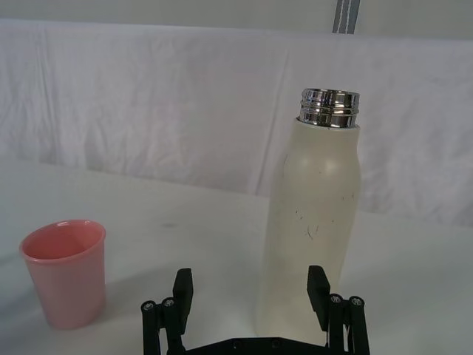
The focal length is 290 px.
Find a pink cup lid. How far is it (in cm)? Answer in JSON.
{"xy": [66, 270], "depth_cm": 23.8}
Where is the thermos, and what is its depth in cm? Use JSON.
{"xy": [312, 225], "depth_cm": 20.5}
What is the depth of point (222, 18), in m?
0.770
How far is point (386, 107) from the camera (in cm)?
53.6
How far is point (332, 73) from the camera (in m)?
0.535
